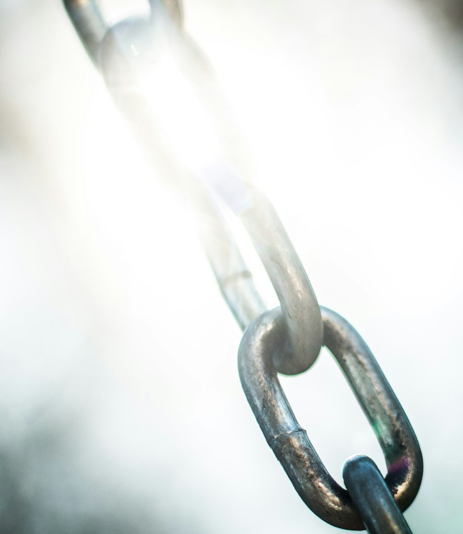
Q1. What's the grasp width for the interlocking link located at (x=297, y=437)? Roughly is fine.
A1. 2 cm.

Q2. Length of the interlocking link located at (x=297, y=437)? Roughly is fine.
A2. 4 cm.

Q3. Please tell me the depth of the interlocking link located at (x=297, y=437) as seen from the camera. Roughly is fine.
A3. 6 cm.

